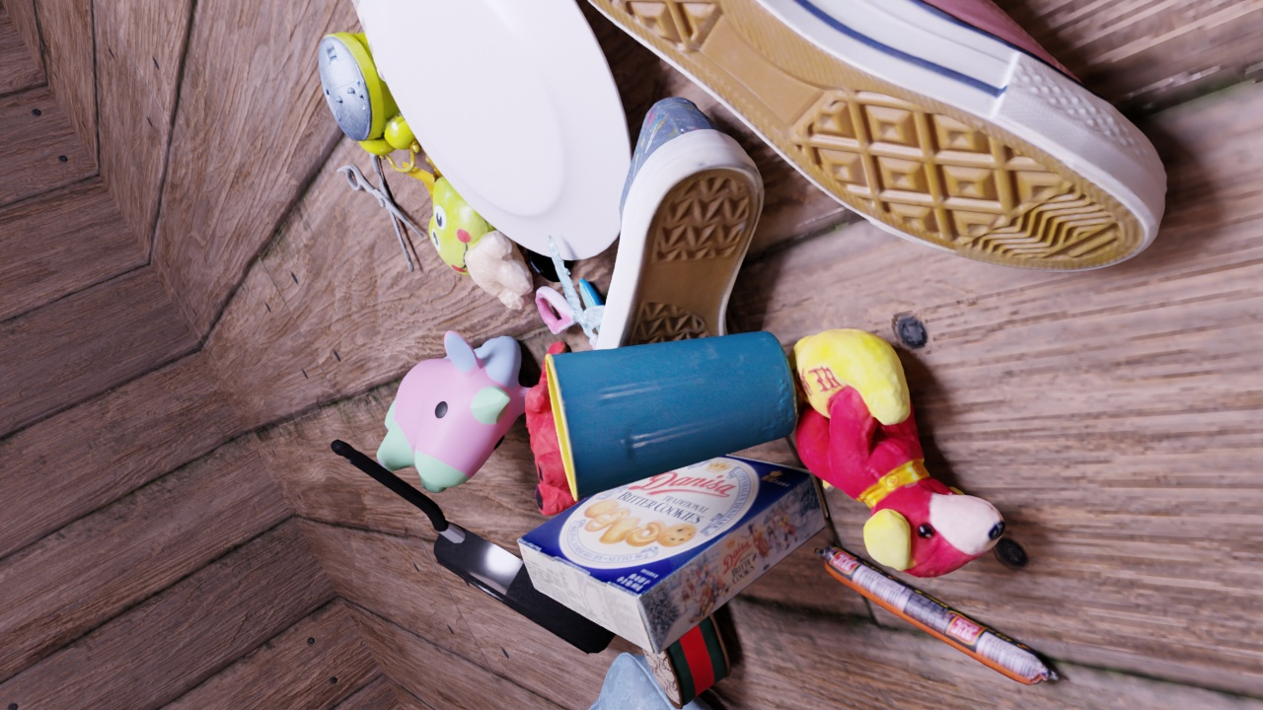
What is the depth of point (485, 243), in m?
0.697
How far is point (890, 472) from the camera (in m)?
0.427
